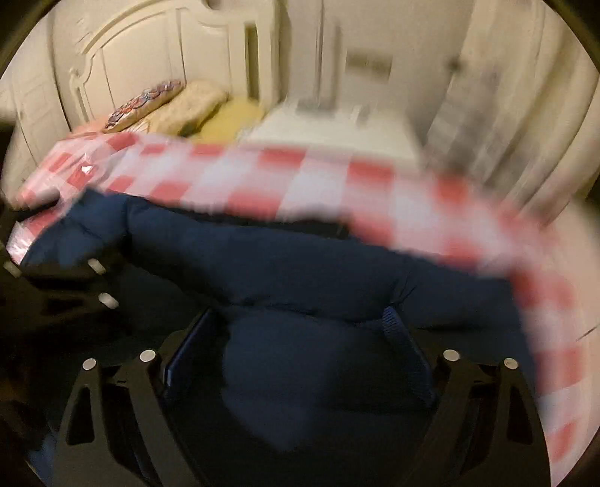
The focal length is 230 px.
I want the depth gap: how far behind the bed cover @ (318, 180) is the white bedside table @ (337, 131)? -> The gap is 39.3cm.
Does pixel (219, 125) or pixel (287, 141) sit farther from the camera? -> Pixel (219, 125) is the more distant one.
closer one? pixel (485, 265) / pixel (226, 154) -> It's pixel (485, 265).
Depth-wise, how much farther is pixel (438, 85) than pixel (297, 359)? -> By about 53.2cm.
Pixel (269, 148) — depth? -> Looks like 28.9cm.
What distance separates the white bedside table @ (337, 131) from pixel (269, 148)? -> Close to 44.2cm.
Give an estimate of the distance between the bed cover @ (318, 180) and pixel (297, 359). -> I get 19.7cm.
